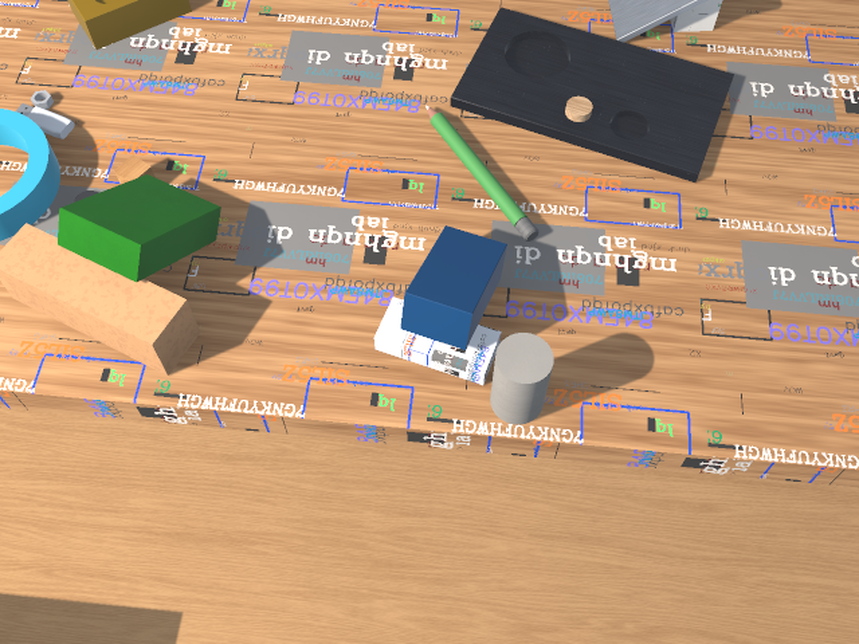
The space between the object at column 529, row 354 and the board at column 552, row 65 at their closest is 19 cm.
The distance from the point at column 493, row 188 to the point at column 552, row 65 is 14 cm.
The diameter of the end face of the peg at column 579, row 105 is 2 cm.
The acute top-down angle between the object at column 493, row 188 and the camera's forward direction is 31 deg.
